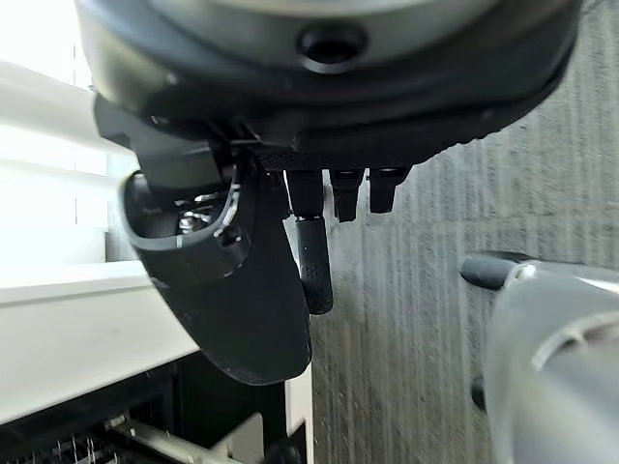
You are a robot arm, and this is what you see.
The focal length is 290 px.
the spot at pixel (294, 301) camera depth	8 centimeters
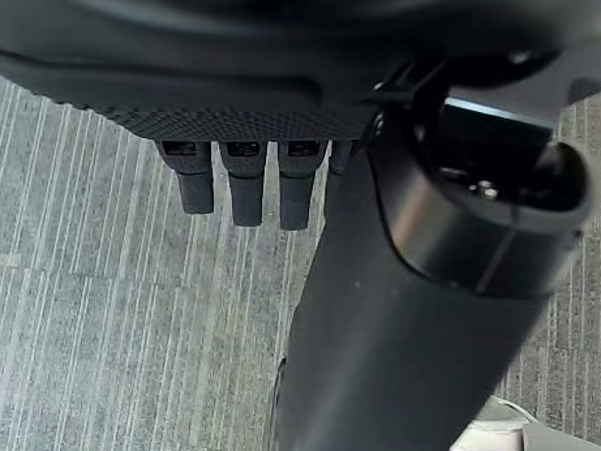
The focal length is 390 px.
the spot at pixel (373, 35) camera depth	5 centimeters
